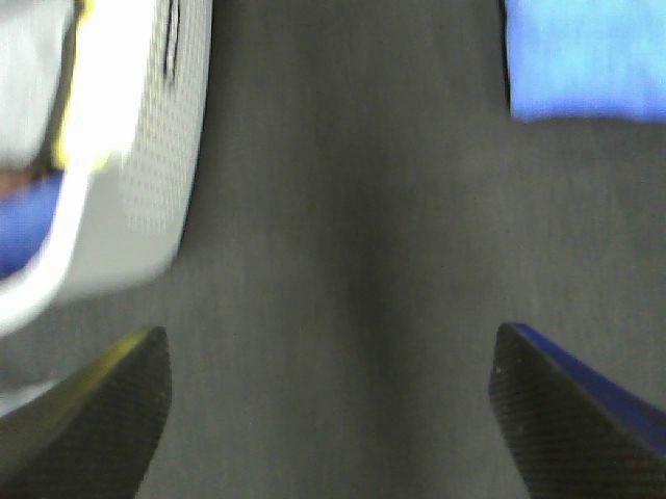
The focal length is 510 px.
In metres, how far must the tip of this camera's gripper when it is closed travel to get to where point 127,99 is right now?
0.199

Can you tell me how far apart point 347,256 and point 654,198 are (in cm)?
24.6

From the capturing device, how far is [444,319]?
404 mm

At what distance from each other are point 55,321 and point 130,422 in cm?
36.0

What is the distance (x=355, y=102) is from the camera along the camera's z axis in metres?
0.415

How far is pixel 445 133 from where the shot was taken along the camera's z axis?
413 mm

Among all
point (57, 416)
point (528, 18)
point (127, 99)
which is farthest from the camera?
point (528, 18)

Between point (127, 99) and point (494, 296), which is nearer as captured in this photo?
point (127, 99)

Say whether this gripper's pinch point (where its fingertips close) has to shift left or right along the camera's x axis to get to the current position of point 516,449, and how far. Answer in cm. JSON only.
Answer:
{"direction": "right", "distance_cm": 3.9}

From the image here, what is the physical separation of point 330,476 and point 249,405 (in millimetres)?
82

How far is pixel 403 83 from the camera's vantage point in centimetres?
41.6

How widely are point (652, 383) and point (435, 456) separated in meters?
0.177

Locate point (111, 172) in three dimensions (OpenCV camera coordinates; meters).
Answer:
(-0.110, -0.027, 0.259)

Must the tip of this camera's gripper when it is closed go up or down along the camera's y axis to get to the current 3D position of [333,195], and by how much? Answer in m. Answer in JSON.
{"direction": "up", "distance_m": 0.057}

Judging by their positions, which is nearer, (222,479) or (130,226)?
(130,226)

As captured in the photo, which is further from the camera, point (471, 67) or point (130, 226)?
point (471, 67)

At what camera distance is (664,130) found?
0.411 m

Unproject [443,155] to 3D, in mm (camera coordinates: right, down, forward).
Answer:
(90, -57, 412)

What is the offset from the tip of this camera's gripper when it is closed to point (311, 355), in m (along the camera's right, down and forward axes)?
(-0.015, 0.069, 0.283)

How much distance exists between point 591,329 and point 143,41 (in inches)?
14.64

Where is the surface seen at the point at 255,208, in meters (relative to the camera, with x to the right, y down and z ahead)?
(-0.061, -0.015, 0.411)

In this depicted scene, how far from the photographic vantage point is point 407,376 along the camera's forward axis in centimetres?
40.2

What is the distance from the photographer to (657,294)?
40.3 cm

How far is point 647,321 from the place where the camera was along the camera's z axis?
0.402m

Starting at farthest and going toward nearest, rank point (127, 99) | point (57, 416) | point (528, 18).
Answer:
point (528, 18)
point (127, 99)
point (57, 416)

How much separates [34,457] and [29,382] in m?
0.401

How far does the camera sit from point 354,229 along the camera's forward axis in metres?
0.409
